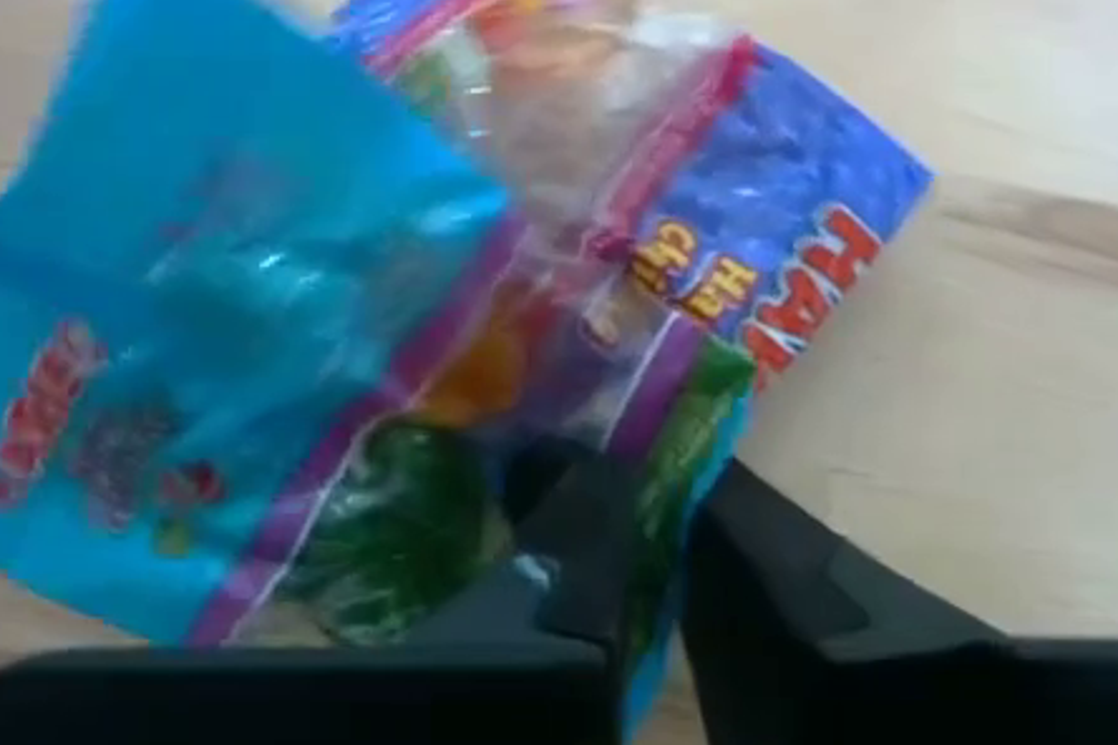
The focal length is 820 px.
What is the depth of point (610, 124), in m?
0.098
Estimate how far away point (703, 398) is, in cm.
9.6
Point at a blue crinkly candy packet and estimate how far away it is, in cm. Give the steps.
Location: (202, 298)
Edge pixels: (23, 580), (342, 55)
Apparent size = sqrt((342 - 23)^2 + (580 - 55)^2) = 614 px
Real size: about 6.8 cm
Depth = focal length * real size / apparent size = 820 * 6.8 / 614 = 9.1 cm
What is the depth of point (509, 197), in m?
0.093
